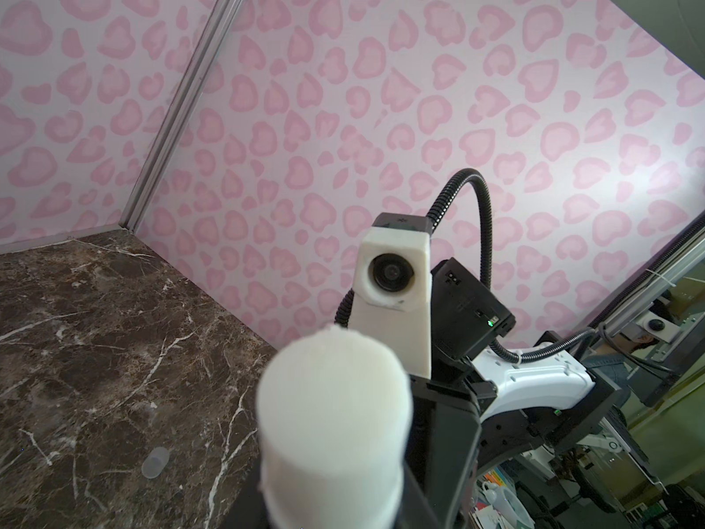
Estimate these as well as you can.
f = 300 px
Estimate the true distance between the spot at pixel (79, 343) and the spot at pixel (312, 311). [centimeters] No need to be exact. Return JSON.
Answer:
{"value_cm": 47}
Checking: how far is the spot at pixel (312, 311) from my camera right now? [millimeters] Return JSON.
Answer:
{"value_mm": 770}
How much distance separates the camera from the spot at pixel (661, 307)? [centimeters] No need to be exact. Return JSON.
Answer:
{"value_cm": 68}
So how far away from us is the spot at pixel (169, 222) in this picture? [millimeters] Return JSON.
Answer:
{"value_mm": 728}
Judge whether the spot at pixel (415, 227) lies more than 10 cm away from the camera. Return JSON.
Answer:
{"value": true}
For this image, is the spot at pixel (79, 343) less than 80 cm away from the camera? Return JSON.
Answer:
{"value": true}
